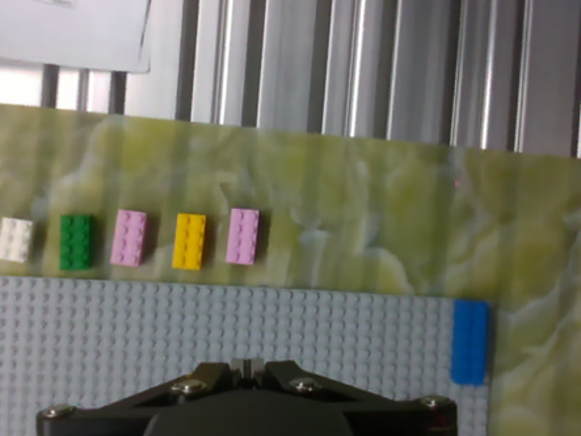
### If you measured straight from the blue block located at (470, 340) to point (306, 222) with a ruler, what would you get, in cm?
11.6

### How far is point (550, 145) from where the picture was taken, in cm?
36.9

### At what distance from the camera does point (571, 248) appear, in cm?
36.9

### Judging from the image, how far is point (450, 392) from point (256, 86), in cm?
21.6

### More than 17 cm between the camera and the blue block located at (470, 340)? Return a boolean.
true

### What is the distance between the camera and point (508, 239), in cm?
36.6

